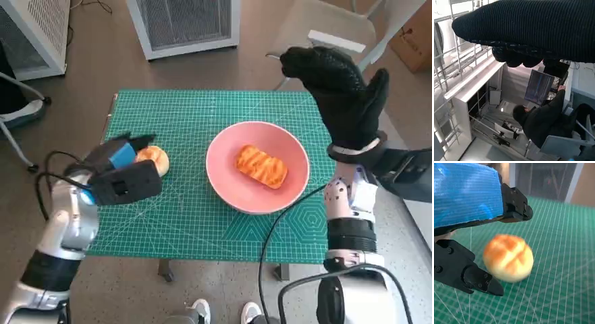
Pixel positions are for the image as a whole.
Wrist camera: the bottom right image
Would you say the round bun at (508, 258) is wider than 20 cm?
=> no
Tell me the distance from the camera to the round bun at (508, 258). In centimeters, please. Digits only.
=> 19.3
